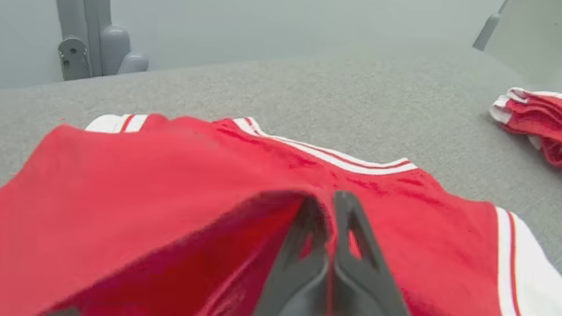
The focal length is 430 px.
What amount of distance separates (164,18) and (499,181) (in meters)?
0.554

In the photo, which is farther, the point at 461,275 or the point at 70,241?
the point at 461,275

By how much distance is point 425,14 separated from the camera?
1.002m

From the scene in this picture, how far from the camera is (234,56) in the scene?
815mm

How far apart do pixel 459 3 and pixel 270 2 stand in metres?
0.528

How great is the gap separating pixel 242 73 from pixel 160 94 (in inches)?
3.59

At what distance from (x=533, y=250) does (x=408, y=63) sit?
308 mm

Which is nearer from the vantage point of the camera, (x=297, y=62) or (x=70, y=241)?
(x=70, y=241)

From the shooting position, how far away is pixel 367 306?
2.80 inches

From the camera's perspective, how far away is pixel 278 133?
36.3 cm

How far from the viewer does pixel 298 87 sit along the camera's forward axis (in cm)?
43.4

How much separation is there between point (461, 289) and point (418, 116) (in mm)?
219

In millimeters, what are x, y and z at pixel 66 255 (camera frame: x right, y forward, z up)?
(-91, 185, -41)

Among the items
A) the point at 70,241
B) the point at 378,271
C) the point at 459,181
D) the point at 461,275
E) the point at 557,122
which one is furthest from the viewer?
the point at 557,122

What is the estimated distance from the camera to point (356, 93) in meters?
0.442

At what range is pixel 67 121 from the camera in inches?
13.10

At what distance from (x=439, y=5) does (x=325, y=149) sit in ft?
2.666

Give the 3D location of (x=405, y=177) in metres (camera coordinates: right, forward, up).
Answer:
(0.102, 0.342, -0.016)

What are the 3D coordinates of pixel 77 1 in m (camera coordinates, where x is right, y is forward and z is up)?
(-0.276, 0.610, 0.213)

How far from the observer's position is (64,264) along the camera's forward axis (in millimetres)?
182

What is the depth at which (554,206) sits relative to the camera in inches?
14.99

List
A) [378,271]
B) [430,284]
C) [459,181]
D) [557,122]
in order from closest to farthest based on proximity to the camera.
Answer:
[378,271] → [430,284] → [459,181] → [557,122]

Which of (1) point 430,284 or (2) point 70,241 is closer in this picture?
(2) point 70,241
